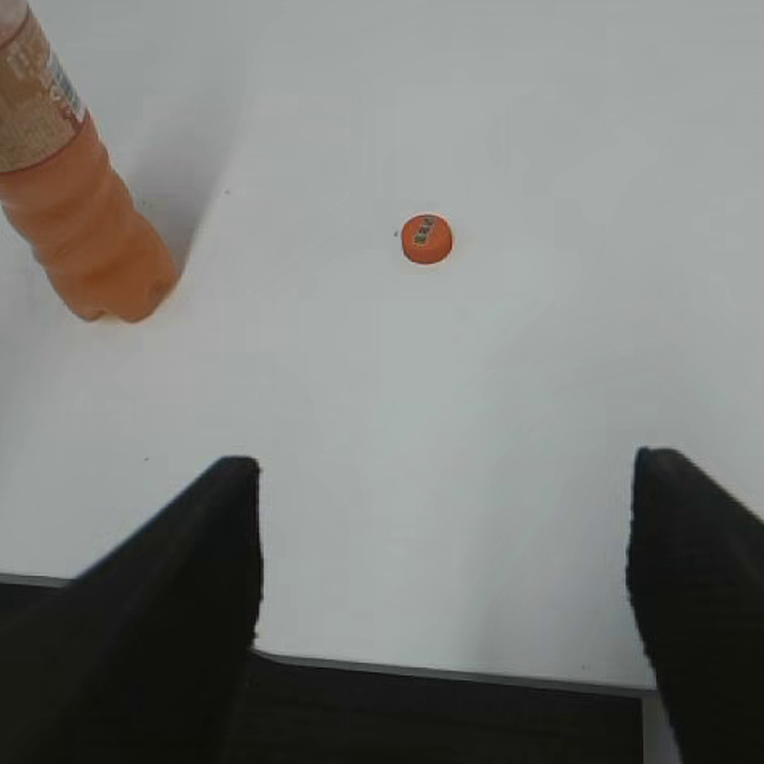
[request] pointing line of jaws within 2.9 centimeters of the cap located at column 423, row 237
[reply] no
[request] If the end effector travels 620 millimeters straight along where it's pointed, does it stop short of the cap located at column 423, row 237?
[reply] no
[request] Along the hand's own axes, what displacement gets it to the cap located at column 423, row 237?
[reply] 0.8 centimeters to the left, 5.4 centimeters down, 33.2 centimeters forward
